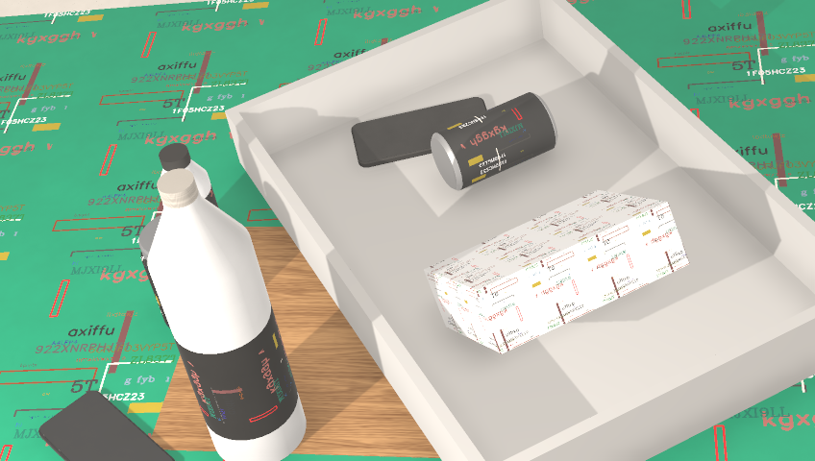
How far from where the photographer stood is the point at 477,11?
1.721 metres

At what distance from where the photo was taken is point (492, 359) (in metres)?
1.428

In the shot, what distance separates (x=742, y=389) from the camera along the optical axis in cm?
132.4

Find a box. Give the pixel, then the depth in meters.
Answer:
[556,268], 1.331 meters

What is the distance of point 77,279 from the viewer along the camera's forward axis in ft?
5.260

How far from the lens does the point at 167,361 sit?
149.5 centimetres

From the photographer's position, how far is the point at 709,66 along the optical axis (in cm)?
170.5

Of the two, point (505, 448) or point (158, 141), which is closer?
point (505, 448)

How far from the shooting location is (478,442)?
4.458 ft

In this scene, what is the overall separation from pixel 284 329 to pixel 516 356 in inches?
9.38

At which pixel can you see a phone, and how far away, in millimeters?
(408, 132), 1683 millimeters

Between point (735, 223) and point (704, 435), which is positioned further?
point (735, 223)

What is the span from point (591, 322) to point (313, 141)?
0.429 meters

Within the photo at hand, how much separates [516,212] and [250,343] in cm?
39.8

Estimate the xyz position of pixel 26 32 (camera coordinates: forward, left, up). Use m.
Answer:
(1.970, 0.495, 0.258)

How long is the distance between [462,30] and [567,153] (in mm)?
205

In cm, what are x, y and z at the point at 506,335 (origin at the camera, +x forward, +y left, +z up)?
(132.3, -8.6, -9.2)

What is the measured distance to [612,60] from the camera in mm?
1630
